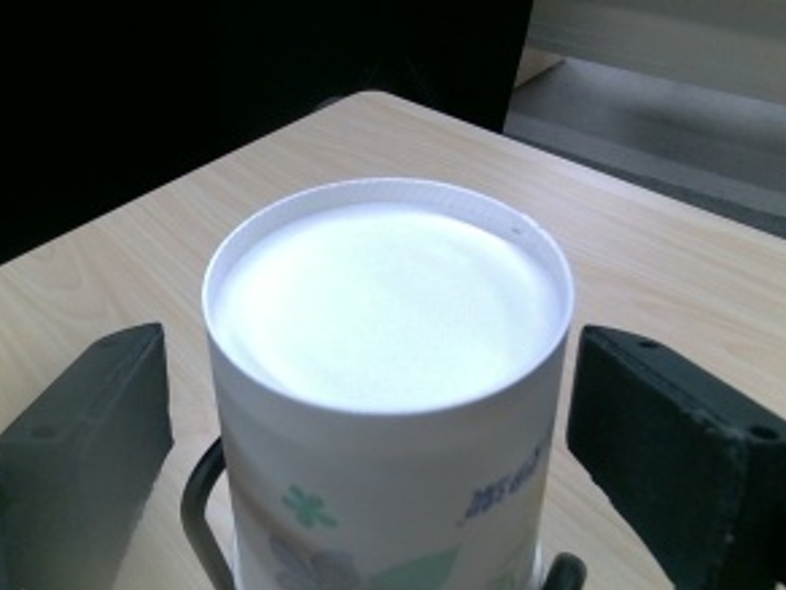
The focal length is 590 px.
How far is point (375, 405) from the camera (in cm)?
7.3
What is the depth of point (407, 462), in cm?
7.3
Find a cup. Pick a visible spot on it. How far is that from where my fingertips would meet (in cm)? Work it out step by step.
Where the fingertips would meet: at (362, 356), depth ≈ 11.2 cm
Cup: at (391, 289), depth ≈ 8.9 cm
Ahead = object depth - fingertip depth = 8.9 - 11.2 = -2.3 cm
Right of the fingertips ≈ 0.3 cm
Down from the fingertips ≈ -1.2 cm
Total distance = √(ahead² + right² + down²) = √((-2.3)² + 0.3² + (-1.2)²) = 2.6 cm
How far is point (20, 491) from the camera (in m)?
0.07
